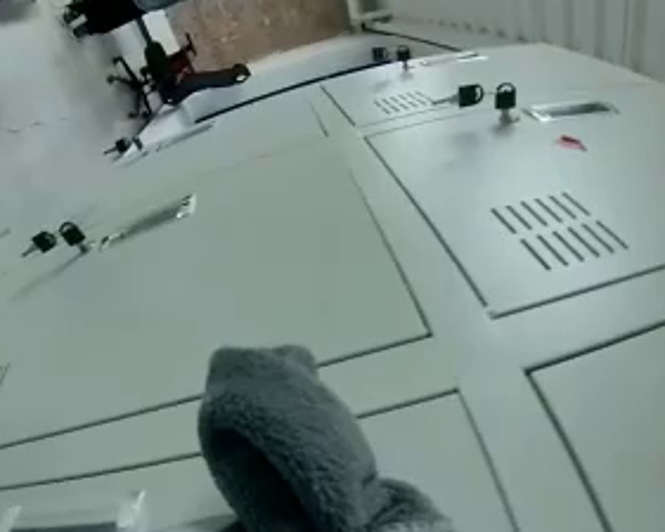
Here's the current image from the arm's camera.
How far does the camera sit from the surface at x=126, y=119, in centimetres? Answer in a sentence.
The range from the camera to the surface at x=126, y=119 is 295.6 cm.
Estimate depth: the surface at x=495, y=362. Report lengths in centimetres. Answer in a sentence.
Relative to the camera, the surface at x=495, y=362 sits at a depth of 14.2 cm.
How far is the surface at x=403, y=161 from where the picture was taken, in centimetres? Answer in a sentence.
The surface at x=403, y=161 sits 30.3 cm from the camera.
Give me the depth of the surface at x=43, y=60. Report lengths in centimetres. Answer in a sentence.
From the viewpoint of this photo, the surface at x=43, y=60 is 186.7 cm away.
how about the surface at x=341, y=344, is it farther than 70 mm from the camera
Yes
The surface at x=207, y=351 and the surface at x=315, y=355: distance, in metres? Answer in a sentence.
As the crow flies, the surface at x=207, y=351 to the surface at x=315, y=355 is 0.064 m.
